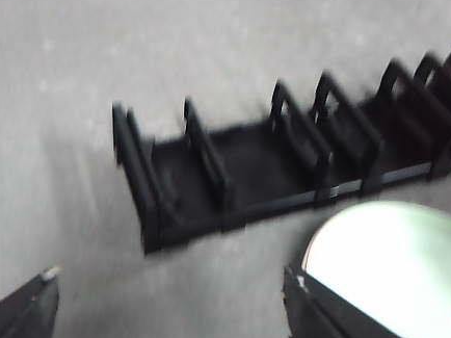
Question: How far away is the black slotted plastic dish rack located at 204,182 from the hand's fingertips? [centimeters]
Answer: 35.0 cm.

